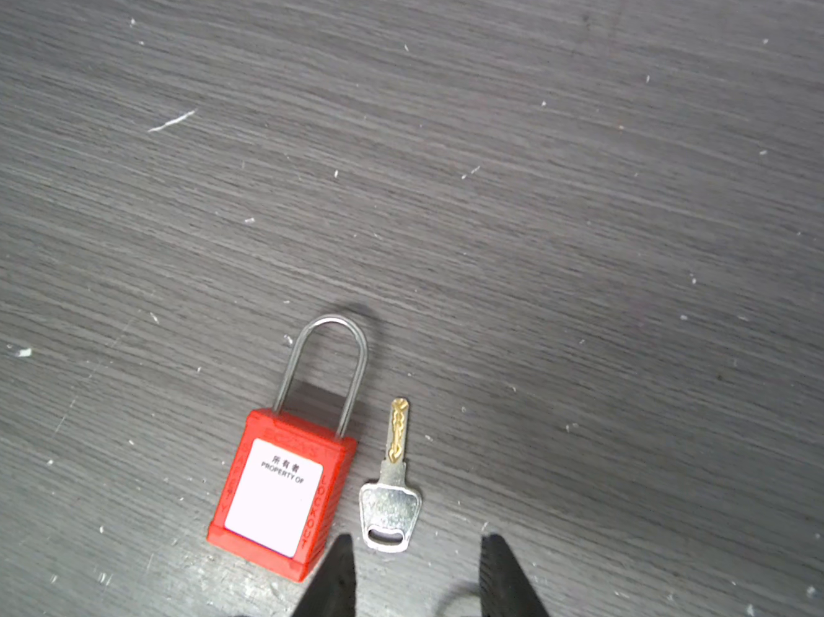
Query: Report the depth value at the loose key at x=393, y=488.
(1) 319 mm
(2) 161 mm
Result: 2
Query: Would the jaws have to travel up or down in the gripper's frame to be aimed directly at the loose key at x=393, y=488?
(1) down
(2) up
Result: 1
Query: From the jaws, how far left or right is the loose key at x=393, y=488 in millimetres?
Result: 9 mm left
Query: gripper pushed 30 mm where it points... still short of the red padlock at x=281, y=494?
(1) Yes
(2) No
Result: 1
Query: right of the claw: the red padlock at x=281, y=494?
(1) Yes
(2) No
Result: 2
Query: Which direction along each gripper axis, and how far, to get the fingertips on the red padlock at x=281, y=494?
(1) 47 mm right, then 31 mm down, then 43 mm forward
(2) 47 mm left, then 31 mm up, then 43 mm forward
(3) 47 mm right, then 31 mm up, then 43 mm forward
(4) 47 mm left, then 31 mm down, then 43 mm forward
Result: 4
